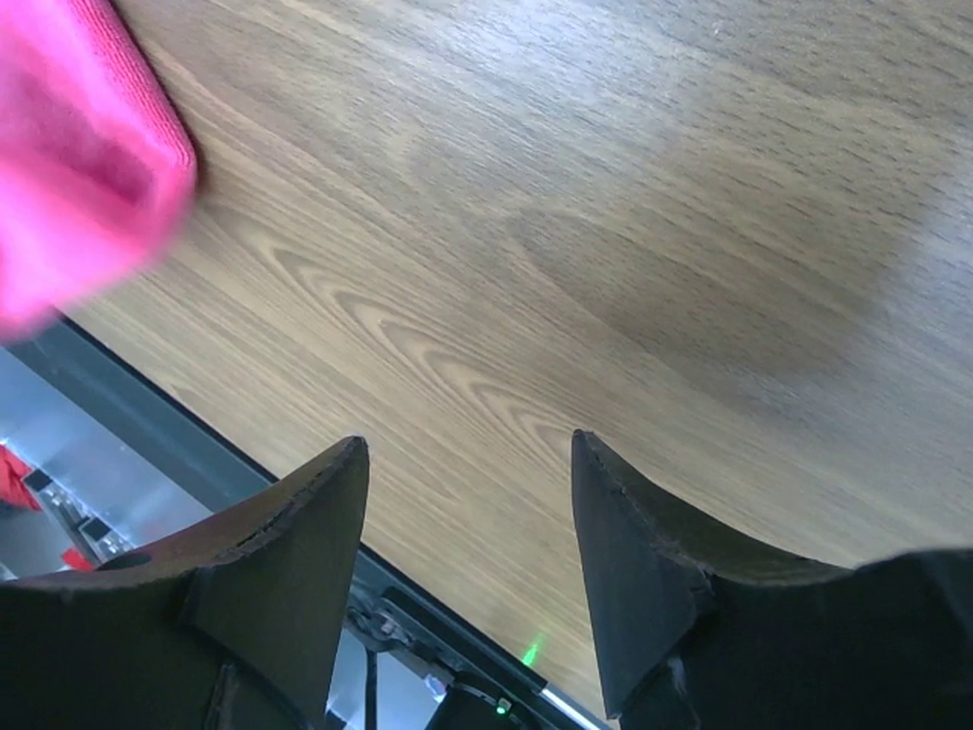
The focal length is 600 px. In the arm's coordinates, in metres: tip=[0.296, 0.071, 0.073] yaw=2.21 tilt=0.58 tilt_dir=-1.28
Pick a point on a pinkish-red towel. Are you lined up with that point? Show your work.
Pinkish-red towel: at (96, 151)
Spot straight below the gripper: (553, 348)
Offset right in the picture ≈ -0.175 m
Offset up in the picture ≈ 0.036 m
Picture right, in the arm's axes = (cos(yaw), sin(yaw)) = (cos(2.21), sin(2.21)) = (-0.597, 0.803)
Picture up, in the arm's axes = (-sin(yaw), cos(yaw)) = (-0.803, -0.597)
Move = offset right × picture right + offset up × picture up = -0.175 × (-0.597, 0.803) + 0.036 × (-0.803, -0.597) = (0.076, -0.162) m
Target = tip + move = (0.296, 0.071) + (0.076, -0.162) = (0.372, -0.091) m
Distance to move = √(0.076² + (-0.162)²) = 0.179 m
Lined up (within 0.02 m)? 0.179 ≥ 0.02, so no
